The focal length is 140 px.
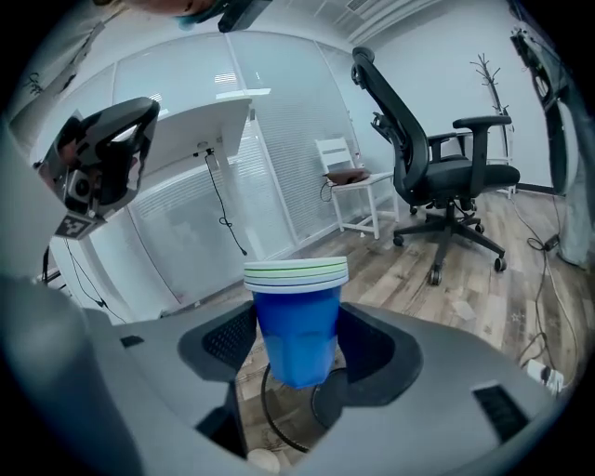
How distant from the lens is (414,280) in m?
0.53

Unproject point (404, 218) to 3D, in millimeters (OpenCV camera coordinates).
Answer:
(1013, -94, 1161)

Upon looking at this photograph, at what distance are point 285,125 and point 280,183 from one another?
1.661 ft

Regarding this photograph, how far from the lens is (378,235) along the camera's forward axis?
1.00m

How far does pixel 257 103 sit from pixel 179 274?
1444 mm

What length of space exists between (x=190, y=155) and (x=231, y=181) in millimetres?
245

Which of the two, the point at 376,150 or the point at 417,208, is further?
the point at 376,150

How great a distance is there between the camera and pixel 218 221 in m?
0.93

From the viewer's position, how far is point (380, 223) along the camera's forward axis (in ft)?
4.07

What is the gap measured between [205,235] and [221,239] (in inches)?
4.59

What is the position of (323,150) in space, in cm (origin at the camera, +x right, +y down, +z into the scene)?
(21.9, -69.8, 114.2)

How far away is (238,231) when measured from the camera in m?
1.00

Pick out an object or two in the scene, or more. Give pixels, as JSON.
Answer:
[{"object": "black office chair", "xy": [447, 177]}]

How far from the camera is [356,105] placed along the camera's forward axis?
137.4cm

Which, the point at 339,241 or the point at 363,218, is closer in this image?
the point at 339,241

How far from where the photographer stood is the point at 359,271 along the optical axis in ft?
2.42

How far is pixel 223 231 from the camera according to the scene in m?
0.95

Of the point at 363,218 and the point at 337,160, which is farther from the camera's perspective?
the point at 363,218
